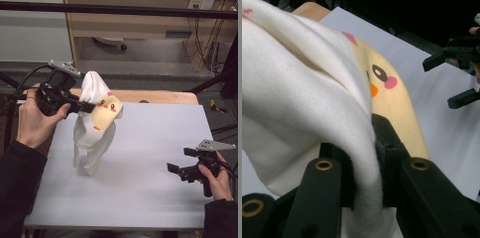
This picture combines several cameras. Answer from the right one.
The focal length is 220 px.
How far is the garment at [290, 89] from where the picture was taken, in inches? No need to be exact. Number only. 3
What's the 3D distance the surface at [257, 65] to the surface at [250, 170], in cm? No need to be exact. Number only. 34
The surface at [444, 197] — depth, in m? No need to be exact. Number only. 0.06
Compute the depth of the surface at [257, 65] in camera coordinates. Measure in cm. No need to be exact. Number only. 7
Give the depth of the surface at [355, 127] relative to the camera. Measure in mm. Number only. 79
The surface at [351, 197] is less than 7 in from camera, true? yes
